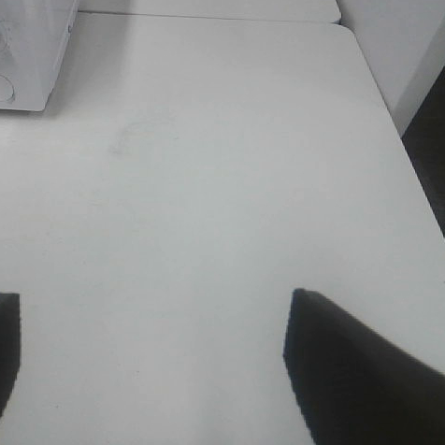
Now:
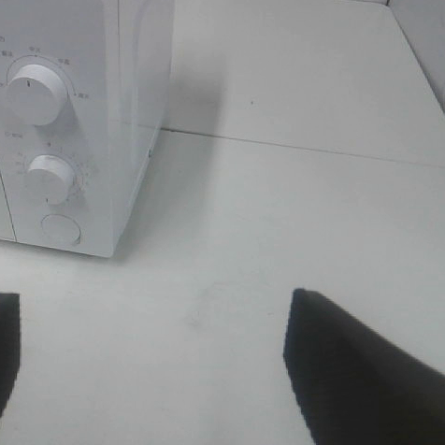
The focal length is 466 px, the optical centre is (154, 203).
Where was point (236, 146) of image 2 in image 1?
[147, 20]
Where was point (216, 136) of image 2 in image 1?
[129, 13]
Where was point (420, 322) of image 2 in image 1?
[289, 132]
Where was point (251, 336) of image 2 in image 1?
[161, 155]
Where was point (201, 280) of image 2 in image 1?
[121, 123]
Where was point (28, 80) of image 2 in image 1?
out of view
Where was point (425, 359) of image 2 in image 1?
[291, 155]
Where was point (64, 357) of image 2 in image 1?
[15, 183]
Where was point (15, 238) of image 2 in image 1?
out of view
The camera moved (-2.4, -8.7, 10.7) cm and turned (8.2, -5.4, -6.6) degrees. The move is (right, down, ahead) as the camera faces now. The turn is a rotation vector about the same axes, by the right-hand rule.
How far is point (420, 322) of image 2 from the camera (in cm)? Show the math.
Same point in image 1: (289, 132)
Lens distortion: small
Without the rotation = (289, 132) rotated by (-8.2, 5.4, 6.6) degrees = (340, 217)
Parallax in y = 217 - 322 = -105 px
Pixels from centre = 217 - 203 = 14 px
Depth = (focal length × move down - pixels from centre × move ahead) / parallax = (466 × (-8.7) - 14 × 10.7) / (-105) = (-4054.2 - 149.8) / (-105) = -4204 / (-105) = 40.0 cm
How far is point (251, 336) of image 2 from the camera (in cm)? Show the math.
Same point in image 1: (161, 155)
Lens distortion: small
Without the rotation = (161, 155) rotated by (-8.2, 5.4, 6.6) degrees = (207, 225)
Parallax in y = 225 - 336 = -111 px
Pixels from centre = 225 - 203 = 22 px
Depth = (focal length × move down - pixels from centre × move ahead) / parallax = (466 × (-8.7) - 22 × 10.7) / (-111) = (-4054.2 - 235.4) / (-111) = -4289.6 / (-111) = 38.6 cm
